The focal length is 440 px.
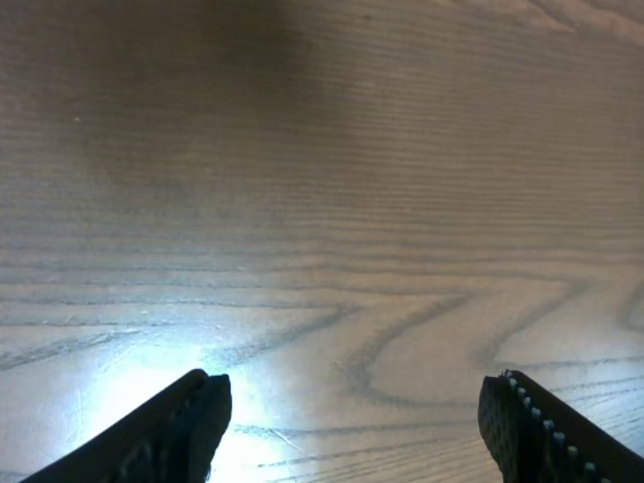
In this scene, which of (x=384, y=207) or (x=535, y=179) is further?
(x=535, y=179)

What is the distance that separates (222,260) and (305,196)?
0.055 meters

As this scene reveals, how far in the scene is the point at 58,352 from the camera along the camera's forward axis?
207 millimetres

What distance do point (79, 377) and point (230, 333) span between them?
0.229 feet

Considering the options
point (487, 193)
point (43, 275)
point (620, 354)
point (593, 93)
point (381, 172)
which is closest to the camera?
point (43, 275)

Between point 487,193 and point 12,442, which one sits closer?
point 12,442

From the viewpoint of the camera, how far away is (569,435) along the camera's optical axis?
6.4 centimetres

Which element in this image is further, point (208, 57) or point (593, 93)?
point (593, 93)

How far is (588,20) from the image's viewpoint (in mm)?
293

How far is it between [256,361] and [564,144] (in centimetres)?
25.3

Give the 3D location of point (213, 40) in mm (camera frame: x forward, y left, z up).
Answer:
(215, 52, 97)

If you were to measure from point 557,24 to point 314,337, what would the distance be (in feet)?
0.866

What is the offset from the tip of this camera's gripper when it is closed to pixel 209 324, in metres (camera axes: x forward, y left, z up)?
(0.133, 0.064, -0.008)

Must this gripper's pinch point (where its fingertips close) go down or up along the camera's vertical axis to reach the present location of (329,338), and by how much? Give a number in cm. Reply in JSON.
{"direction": "down", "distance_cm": 2.2}

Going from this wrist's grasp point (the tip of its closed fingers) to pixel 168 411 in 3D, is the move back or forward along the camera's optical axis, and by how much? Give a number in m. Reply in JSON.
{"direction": "back", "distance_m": 0.018}

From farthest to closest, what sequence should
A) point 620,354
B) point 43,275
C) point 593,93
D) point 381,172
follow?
point 620,354 → point 593,93 → point 381,172 → point 43,275

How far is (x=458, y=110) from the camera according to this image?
26.4 cm

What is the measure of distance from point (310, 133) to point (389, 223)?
6.9cm

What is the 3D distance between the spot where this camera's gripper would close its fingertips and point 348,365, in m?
0.166

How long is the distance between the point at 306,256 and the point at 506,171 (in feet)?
0.484

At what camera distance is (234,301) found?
23.1 centimetres

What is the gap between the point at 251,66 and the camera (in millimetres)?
222

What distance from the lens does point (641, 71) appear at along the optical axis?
1.035 ft

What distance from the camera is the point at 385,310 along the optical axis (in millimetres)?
261

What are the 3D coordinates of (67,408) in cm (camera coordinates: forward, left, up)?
(21.1, 11.8, -7.8)

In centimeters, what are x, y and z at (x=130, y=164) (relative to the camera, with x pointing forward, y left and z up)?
(20.9, 8.8, 3.6)

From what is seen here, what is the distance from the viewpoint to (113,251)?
0.210 meters
